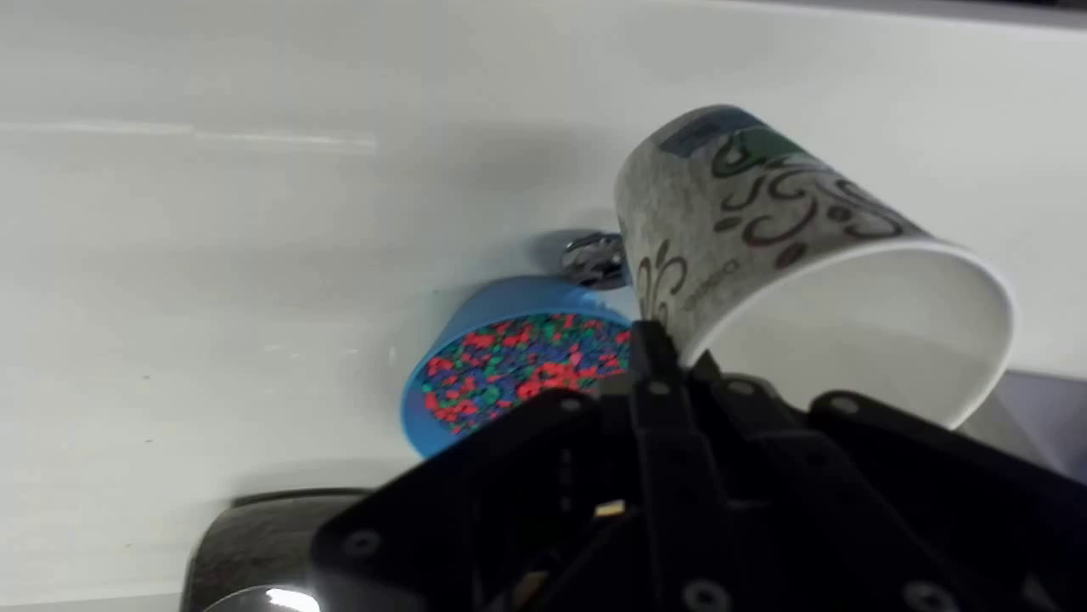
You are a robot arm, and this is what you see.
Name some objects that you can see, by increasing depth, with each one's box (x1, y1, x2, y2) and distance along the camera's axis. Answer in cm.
1. blue cup: [401, 276, 630, 457], 37.0 cm
2. shiny metal object: [560, 232, 628, 290], 38.5 cm

